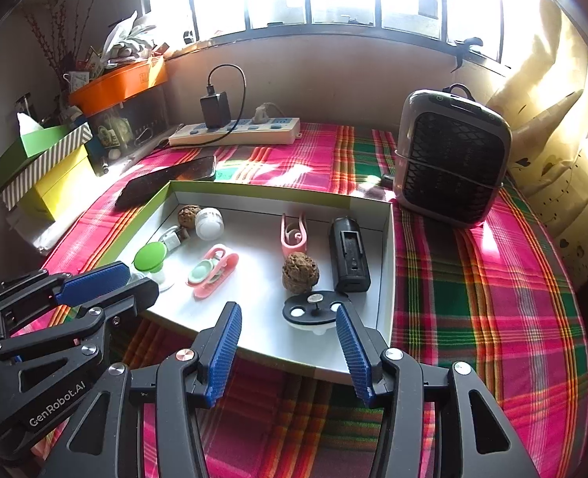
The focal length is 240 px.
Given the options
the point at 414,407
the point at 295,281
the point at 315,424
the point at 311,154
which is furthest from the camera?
the point at 311,154

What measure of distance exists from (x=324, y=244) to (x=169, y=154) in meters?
0.373

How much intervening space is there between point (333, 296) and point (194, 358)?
0.113m

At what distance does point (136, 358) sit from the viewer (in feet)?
0.467

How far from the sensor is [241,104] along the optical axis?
498mm

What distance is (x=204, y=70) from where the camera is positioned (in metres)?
0.455

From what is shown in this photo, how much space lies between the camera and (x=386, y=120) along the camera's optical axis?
43.7cm

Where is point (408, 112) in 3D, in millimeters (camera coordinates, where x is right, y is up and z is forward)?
(108, 119, 186)

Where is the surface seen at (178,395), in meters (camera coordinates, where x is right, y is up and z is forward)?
(-0.032, -0.044, 0.052)

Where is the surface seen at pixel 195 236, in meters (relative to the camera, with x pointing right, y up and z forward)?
(-0.100, 0.003, 0.231)

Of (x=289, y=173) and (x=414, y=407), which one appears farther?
(x=289, y=173)

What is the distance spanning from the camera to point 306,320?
14.1 cm

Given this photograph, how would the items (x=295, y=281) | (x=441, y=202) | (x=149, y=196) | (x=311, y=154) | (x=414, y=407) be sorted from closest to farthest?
(x=414, y=407)
(x=295, y=281)
(x=441, y=202)
(x=149, y=196)
(x=311, y=154)

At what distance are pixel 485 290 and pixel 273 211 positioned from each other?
22.4cm

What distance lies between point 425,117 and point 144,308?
260 millimetres

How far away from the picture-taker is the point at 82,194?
35.2cm

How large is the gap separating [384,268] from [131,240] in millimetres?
238

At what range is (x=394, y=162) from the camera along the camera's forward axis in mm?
333

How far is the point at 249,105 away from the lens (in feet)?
1.634

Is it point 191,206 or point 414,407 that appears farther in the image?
point 191,206

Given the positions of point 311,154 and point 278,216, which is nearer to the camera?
point 278,216

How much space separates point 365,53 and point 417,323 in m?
0.475

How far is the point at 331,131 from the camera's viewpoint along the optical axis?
1.374 feet
